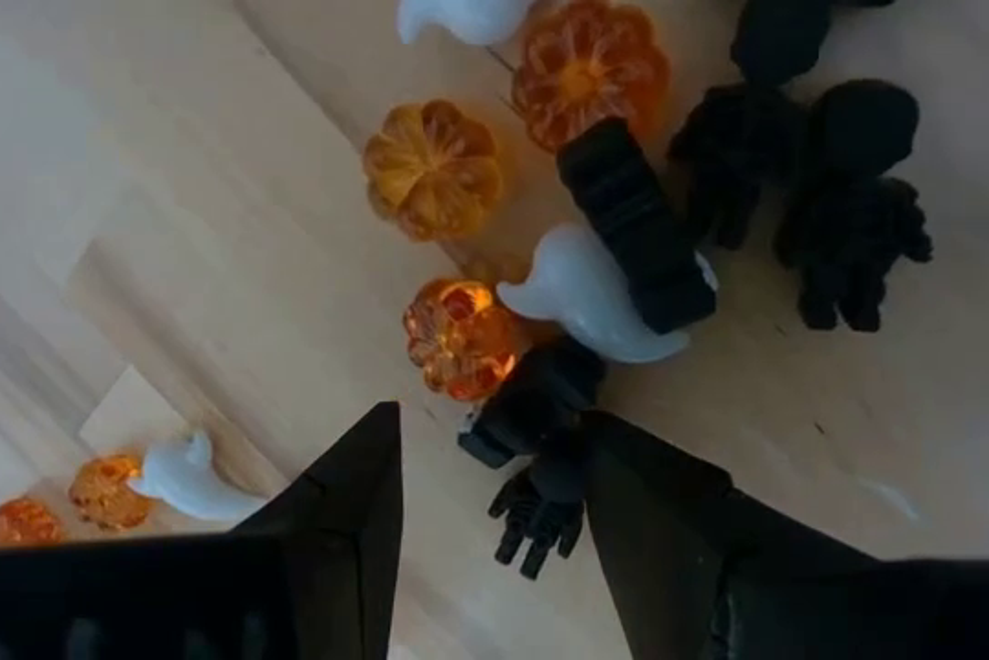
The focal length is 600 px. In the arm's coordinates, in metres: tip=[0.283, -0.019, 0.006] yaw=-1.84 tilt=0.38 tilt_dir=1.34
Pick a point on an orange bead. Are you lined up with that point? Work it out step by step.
Orange bead: pixel (596, 66)
Going straight down, the gripper lands at: (525, 438)
Error right in the image ≈ 0.009 m
Error up in the image ≈ 0.063 m
Image right, in the arm's axes = (cos(yaw), sin(yaw)) = (cos(-1.84), sin(-1.84)) = (-0.266, -0.964)
Image up, in the arm's axes = (-sin(yaw), cos(yaw)) = (0.964, -0.266)
Move = error right × image right + error up × image up = 0.009 × (-0.266, -0.964) + 0.063 × (0.964, -0.266) = (0.058, -0.025) m
New position = tip + move = (0.283, -0.019) + (0.058, -0.025) = (0.341, -0.044) m
Distance to move = √(0.058² + (-0.025)²) = 0.063 m
Lined up (within 0.02 m)? 0.063 ≥ 0.02, so no
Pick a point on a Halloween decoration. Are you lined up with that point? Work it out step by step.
Halloween decoration: pixel (464, 336)
Going straight down, the gripper lands at: (525, 438)
Error right in the image ≈ -0.012 m
Error up in the image ≈ 0.018 m
Image right, in the arm's axes = (cos(yaw), sin(yaw)) = (cos(-1.84), sin(-1.84)) = (-0.266, -0.964)
Image up, in the arm's axes = (-sin(yaw), cos(yaw)) = (0.964, -0.266)
Move = error right × image right + error up × image up = -0.012 × (-0.266, -0.964) + 0.018 × (0.964, -0.266) = (0.021, 0.007) m
New position = tip + move = (0.283, -0.019) + (0.021, 0.007) = (0.304, -0.012) m
Distance to move = √(0.021² + 0.007²) = 0.022 m
Lined up (within 0.02 m)? 0.022 ≥ 0.02, so no
